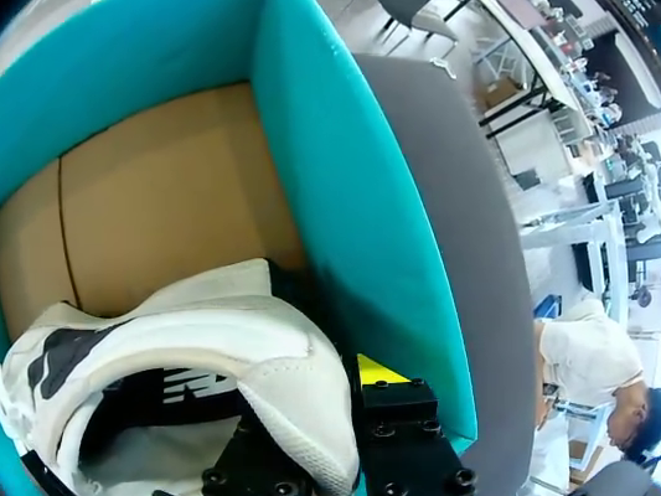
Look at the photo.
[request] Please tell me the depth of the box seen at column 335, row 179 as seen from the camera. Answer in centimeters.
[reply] Its depth is about 13 cm.
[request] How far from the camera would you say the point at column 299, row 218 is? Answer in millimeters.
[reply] The camera is 195 mm from the point at column 299, row 218.
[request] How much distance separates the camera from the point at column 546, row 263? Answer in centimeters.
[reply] Depth: 164 cm.
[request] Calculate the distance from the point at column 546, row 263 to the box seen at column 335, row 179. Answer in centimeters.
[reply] Roughly 237 cm.
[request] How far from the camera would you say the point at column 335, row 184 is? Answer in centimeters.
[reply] Approximately 13 cm.
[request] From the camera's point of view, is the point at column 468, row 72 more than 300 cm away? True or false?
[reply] False
